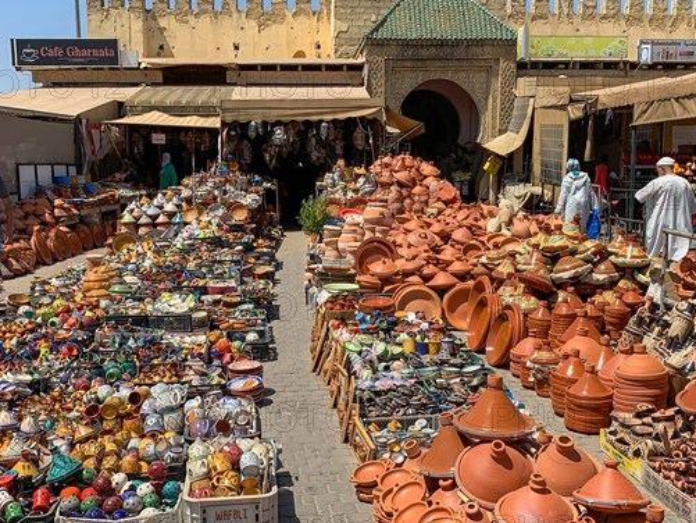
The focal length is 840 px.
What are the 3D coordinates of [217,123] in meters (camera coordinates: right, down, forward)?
(-2.78, -2.94, 17.84)

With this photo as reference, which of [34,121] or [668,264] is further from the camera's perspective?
[34,121]

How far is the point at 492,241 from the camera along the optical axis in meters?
9.18

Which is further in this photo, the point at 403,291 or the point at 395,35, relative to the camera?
the point at 395,35

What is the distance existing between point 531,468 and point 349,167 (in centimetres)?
1294

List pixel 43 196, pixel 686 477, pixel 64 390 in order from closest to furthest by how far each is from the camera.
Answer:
pixel 686 477, pixel 64 390, pixel 43 196

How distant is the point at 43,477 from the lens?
4.33m

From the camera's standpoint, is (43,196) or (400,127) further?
(400,127)

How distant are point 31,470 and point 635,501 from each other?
2958 millimetres

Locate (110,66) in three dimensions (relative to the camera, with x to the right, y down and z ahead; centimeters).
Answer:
(-622, -511, 2197)

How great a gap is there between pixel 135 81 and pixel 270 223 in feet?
29.5

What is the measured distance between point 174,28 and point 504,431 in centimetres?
2376

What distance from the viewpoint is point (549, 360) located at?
6139 millimetres

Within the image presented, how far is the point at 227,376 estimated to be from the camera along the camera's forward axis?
633 centimetres

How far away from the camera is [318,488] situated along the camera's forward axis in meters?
4.75

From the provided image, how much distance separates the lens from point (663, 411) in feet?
16.3

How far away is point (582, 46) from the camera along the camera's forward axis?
888 inches

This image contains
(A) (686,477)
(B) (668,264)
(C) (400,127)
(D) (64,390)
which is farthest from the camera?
(C) (400,127)

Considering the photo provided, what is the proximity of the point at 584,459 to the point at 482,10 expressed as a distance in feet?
61.8

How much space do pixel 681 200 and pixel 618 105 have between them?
4.96 meters

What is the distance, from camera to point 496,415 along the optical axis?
13.1 ft

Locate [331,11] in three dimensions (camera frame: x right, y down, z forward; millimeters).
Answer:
(-493, -7375, 24798)

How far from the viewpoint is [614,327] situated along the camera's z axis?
679 cm
